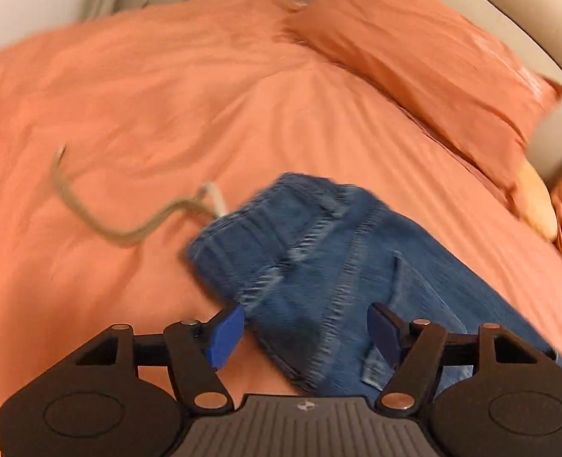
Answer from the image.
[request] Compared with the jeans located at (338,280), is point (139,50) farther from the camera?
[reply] yes
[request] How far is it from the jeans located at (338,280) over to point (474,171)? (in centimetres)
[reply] They're about 52.9 centimetres apart.
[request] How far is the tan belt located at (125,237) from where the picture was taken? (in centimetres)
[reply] I'd estimate 21.1 centimetres.
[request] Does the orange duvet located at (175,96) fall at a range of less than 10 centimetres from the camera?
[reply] no
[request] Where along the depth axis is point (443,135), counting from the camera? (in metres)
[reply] I'd say 0.601 metres.
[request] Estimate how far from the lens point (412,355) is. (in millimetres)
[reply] Roughly 76 millimetres from the viewpoint.
